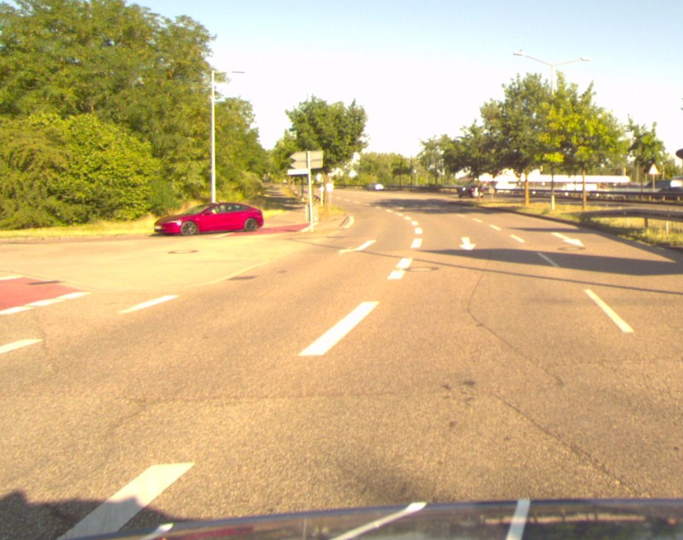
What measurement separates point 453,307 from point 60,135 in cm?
2930

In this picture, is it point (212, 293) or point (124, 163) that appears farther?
point (124, 163)

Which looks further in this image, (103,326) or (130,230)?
(130,230)

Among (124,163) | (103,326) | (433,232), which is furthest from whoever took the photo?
(124,163)

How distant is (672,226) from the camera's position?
17.0 metres

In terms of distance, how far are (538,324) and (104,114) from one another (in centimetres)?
3767

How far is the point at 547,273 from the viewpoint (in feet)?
38.3

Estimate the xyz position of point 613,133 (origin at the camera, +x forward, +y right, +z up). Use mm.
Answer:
(28679, 14235, 7091)

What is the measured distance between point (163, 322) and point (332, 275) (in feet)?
15.1

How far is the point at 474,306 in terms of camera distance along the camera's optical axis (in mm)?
9087

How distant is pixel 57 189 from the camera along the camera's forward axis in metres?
33.4

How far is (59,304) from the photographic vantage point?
465 inches

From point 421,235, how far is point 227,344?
16246 mm

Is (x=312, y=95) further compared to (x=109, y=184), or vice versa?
(x=312, y=95)

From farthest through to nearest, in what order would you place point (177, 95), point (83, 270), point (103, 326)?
point (177, 95) > point (83, 270) > point (103, 326)

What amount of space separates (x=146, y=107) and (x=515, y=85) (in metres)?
24.0

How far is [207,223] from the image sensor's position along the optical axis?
2911 cm

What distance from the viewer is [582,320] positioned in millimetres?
7428

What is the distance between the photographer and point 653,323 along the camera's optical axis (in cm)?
684

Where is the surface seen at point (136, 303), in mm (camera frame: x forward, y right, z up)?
(11392, -3080, -487)

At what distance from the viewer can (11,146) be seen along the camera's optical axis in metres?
31.9

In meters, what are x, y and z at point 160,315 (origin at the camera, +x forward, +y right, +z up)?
(10.16, -2.42, -0.62)

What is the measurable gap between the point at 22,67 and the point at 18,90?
1676mm
